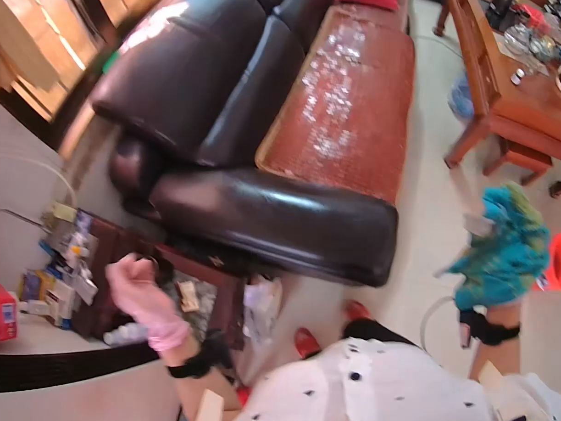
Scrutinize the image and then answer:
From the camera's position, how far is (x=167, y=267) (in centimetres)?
89.9

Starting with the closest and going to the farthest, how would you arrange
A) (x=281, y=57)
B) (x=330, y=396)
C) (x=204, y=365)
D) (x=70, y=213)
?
(x=330, y=396)
(x=204, y=365)
(x=70, y=213)
(x=281, y=57)

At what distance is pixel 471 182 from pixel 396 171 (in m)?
0.742

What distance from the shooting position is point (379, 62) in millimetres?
1196

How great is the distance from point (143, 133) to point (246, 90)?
0.413 m

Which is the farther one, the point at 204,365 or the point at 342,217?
the point at 342,217

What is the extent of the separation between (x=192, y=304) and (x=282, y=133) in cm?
70.4

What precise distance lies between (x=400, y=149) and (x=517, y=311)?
0.865 m

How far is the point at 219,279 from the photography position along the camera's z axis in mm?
858

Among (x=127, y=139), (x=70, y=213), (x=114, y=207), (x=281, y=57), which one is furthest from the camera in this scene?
(x=281, y=57)

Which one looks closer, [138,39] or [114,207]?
[138,39]

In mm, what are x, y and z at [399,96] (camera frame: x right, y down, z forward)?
(541, -515, 1133)

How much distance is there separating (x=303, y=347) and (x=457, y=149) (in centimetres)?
127.6

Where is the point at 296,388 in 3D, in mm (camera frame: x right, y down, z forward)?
(15, 192, 262)

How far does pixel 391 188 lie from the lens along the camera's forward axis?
3.315 feet

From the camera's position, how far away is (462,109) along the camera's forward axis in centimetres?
139.5

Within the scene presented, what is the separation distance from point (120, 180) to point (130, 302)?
2.069 feet

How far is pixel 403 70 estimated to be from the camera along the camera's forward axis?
1.172 meters

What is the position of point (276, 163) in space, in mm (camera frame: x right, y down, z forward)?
(-14, -172, 1026)

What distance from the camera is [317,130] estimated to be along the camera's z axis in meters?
1.132

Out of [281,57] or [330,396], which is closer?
[330,396]

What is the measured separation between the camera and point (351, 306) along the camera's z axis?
126.0 centimetres

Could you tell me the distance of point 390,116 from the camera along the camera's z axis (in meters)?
1.110
